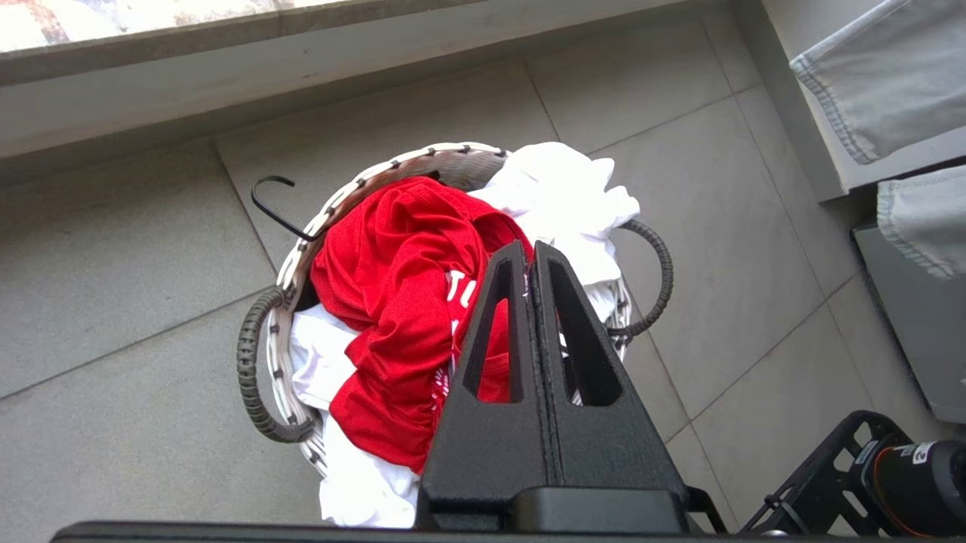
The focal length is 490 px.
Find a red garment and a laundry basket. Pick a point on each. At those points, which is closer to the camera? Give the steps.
Red garment: at (401, 262), depth ≈ 39.8 cm
Laundry basket: at (461, 164), depth ≈ 51.3 cm
Comparison: 39.8 < 51.3
Answer: red garment
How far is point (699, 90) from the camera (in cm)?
115.5
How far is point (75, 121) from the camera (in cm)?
53.7
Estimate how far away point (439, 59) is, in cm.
82.6
